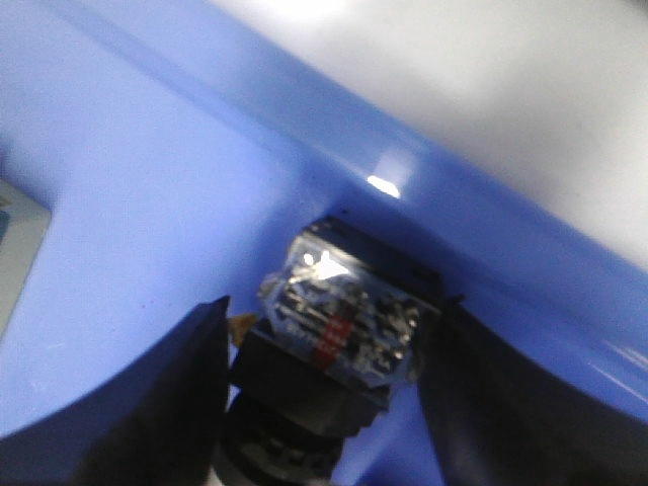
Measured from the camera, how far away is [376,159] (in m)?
0.099

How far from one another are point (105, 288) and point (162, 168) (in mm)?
40

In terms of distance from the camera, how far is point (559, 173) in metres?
0.121

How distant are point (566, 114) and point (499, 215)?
42 mm

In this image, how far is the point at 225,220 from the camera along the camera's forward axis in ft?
0.439

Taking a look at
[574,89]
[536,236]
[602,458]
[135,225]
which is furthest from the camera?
[135,225]

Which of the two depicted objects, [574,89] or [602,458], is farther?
[574,89]

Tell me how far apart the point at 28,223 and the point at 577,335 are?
143 mm

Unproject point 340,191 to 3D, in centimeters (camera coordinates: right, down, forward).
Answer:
(0.4, -0.7, 12.3)

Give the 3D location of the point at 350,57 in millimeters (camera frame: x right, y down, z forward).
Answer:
(7, -42, 127)

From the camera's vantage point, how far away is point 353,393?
10.2 centimetres

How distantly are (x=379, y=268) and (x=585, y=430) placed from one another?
0.146 ft

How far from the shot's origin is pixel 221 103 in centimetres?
12.8

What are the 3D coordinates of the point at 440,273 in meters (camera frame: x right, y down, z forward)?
(0.029, 0.013, 0.122)

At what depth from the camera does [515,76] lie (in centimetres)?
12.1

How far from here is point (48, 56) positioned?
14.0 centimetres

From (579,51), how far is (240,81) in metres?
0.079

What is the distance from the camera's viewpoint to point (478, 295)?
4.86 inches

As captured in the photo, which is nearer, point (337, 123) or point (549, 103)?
point (337, 123)

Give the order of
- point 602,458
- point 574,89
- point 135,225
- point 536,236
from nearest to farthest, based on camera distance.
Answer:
point 602,458, point 536,236, point 574,89, point 135,225

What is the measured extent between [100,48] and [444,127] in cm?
9.5

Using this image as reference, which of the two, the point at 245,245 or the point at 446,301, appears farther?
the point at 245,245

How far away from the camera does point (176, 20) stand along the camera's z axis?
0.103m
